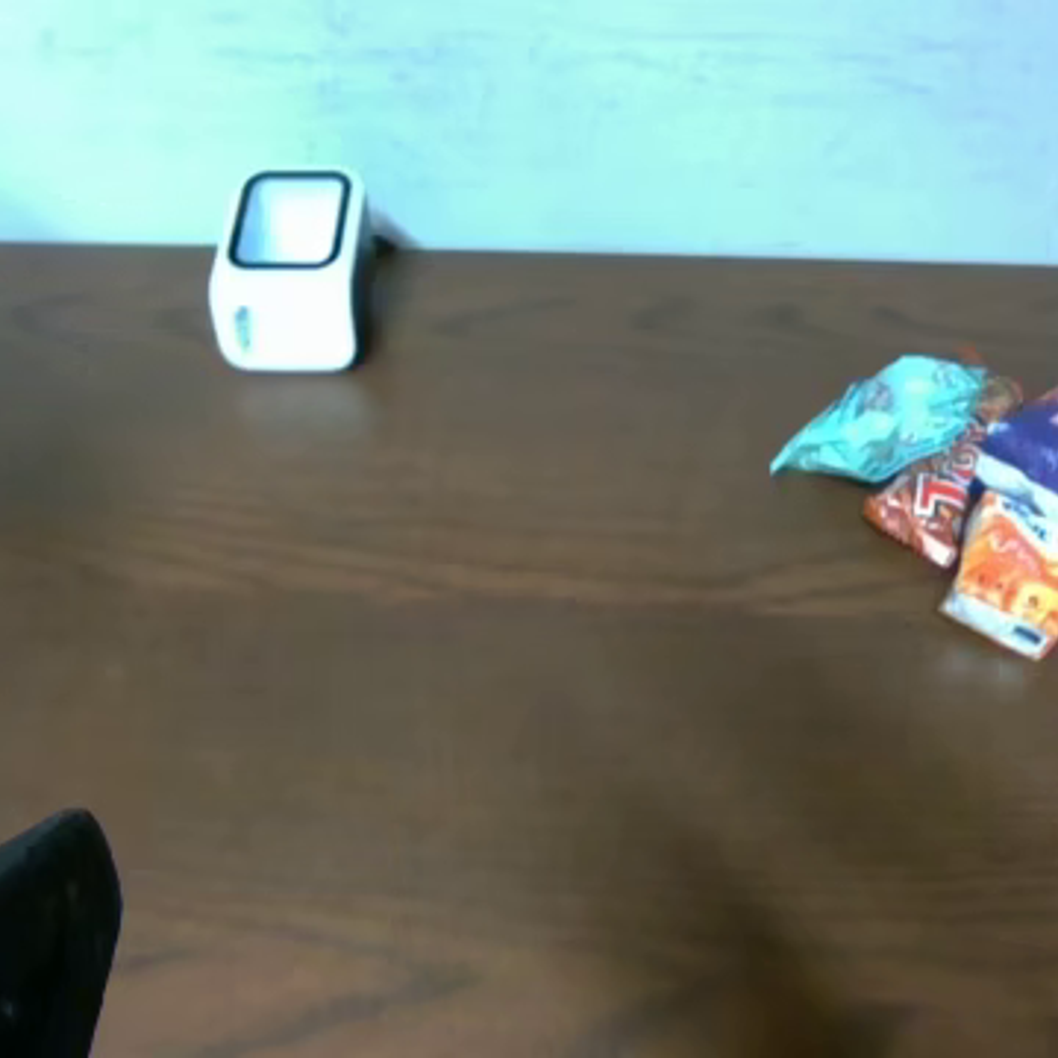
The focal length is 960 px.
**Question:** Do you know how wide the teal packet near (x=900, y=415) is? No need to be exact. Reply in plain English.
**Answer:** It's about 0.05m across.

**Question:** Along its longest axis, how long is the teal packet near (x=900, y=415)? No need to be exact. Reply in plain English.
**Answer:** close to 0.11m

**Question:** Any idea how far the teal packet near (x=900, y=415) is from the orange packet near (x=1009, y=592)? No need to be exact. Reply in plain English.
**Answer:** They're about 0.12m apart.

